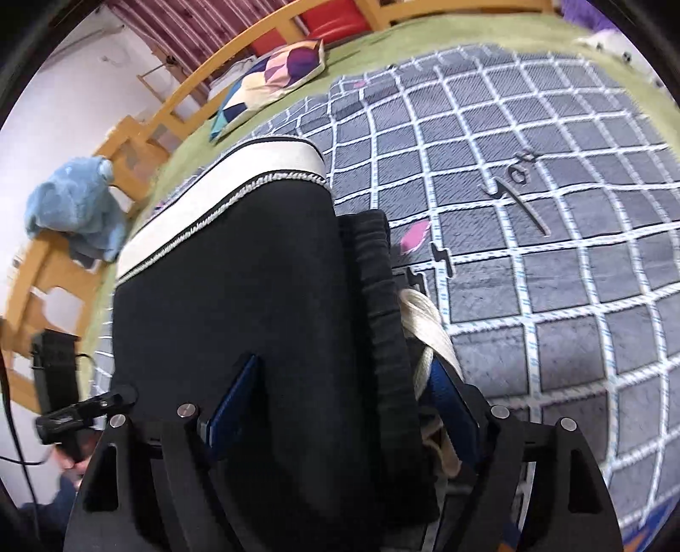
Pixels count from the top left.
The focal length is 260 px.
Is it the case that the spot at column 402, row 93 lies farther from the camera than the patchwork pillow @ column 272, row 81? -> no
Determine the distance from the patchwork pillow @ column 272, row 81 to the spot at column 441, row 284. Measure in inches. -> 26.1 inches
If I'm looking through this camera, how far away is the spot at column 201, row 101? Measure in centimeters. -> 173.6 centimeters
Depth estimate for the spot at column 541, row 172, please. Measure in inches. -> 5.1 inches
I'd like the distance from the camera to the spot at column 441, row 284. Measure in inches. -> 5.3 inches
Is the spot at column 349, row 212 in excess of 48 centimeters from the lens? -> no
